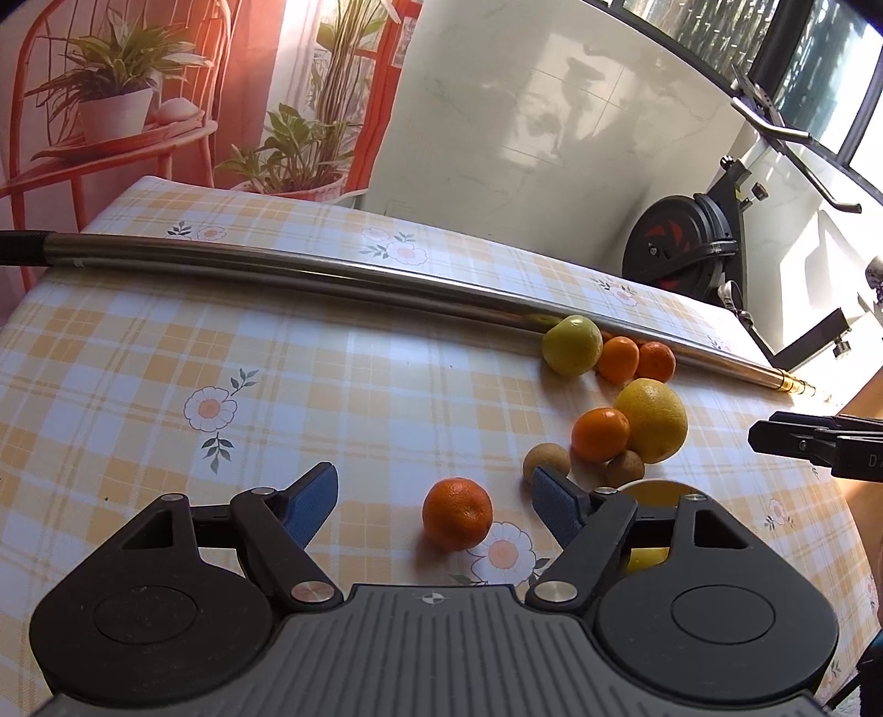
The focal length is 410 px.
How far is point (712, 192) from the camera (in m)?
1.005
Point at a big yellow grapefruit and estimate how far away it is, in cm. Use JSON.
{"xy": [653, 418], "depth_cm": 24.9}
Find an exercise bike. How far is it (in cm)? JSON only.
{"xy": [695, 242], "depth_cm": 106.3}
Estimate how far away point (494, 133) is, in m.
1.191
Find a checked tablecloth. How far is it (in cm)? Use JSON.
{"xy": [165, 357], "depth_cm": 21.9}
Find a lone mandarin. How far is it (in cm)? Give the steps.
Location: (457, 513)
Edges: (421, 518), (493, 510)
Span in pixels = sqrt((493 - 421)**2 + (518 - 510)**2) = 72 px
Real span ~ 3.4 cm
Depth = focal length * real span / span in pixels = 410 * 3.4 / 72 = 19.4 cm
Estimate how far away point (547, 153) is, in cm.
125.0
